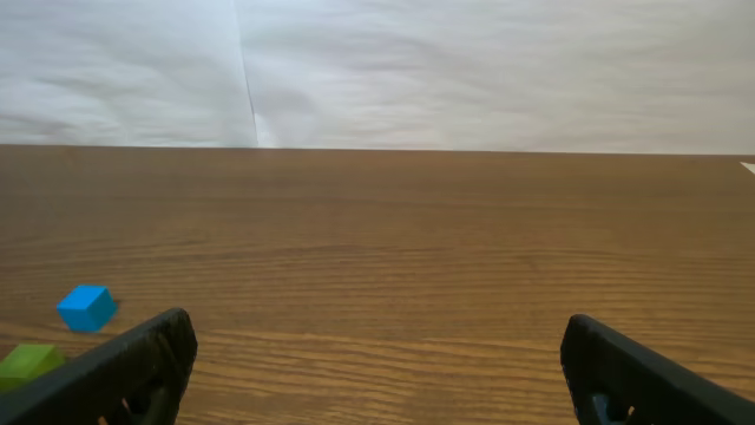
Q: Looking through the wrist camera, on which side of the gripper would you not find the blue cube at <87, 307>: right or left?
A: right
Q: Are both of these false from the camera's view: 'the green cube at <32, 359> is right of the gripper' and 'the gripper is left of the green cube at <32, 359>'?
A: yes
Q: In the camera's view, would moving the gripper a little to the left bring it sideways nearer to the blue cube at <87, 307>?
A: yes
